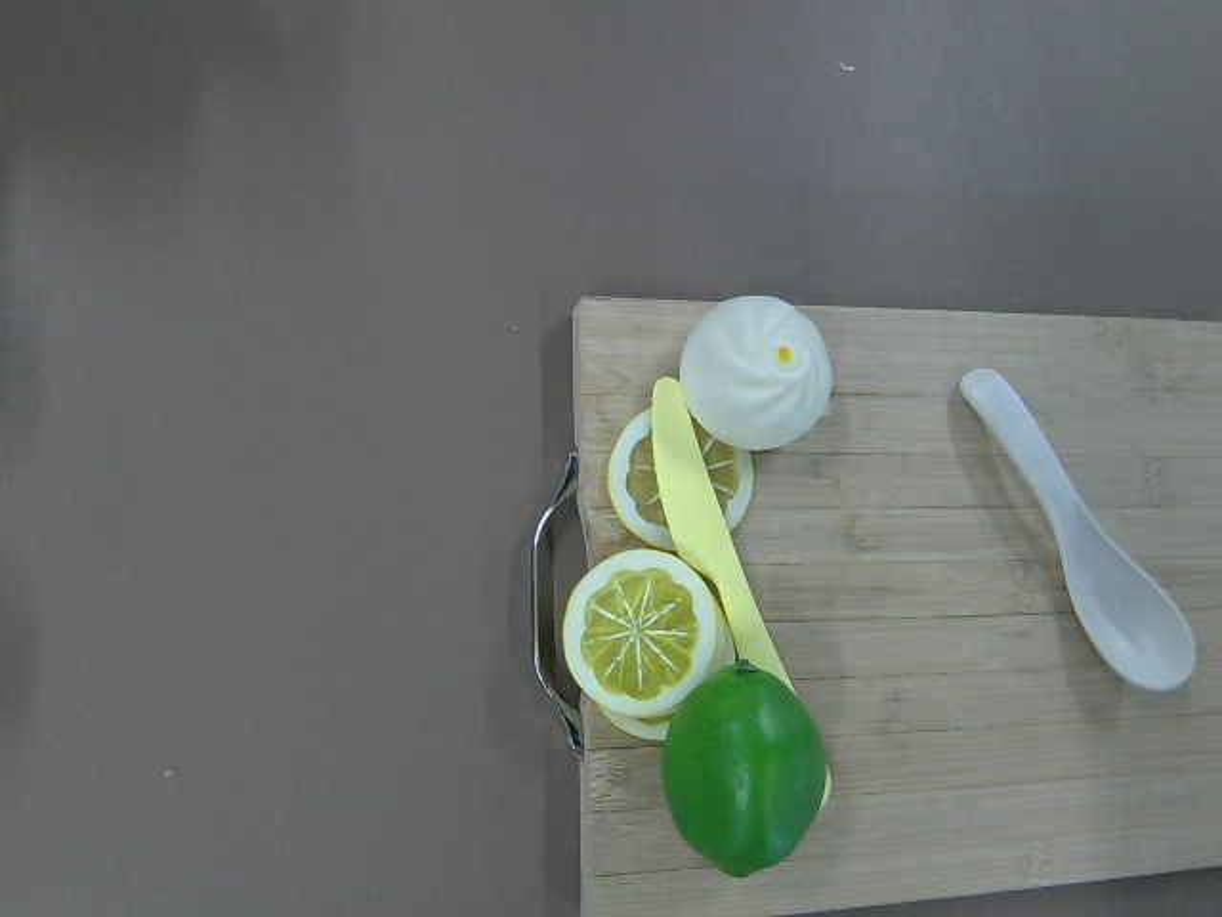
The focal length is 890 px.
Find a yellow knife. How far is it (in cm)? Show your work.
Pixel: (690, 501)
Edges: (679, 551), (727, 533)
Apparent size = sqrt((727 - 679)^2 + (551 - 533)^2) = 51 px
Physical size ≈ 2.0 cm
Depth = focal length * physical size / apparent size = 890 * 2.0 / 51 = 34.9 cm
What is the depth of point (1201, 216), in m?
0.433
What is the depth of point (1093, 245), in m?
0.418
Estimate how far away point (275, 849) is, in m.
0.314
